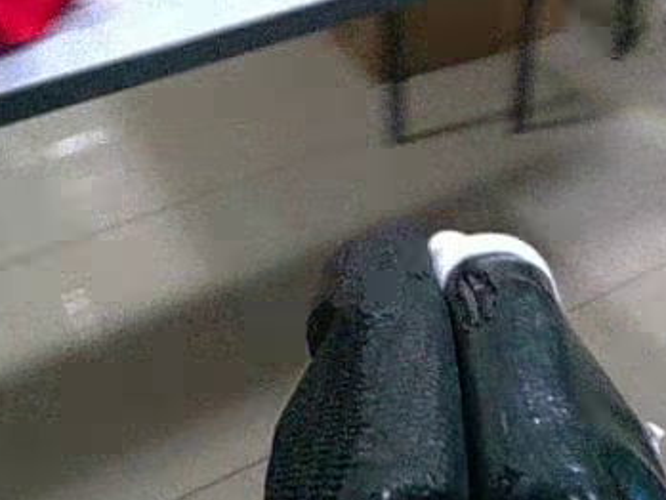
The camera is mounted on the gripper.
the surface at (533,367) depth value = 6.6 centimetres.
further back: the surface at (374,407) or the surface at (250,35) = The surface at (250,35).
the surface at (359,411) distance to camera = 6.3 centimetres.
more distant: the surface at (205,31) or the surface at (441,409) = The surface at (205,31).
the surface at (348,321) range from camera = 7.3 centimetres.
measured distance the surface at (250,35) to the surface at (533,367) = 30.6 centimetres.
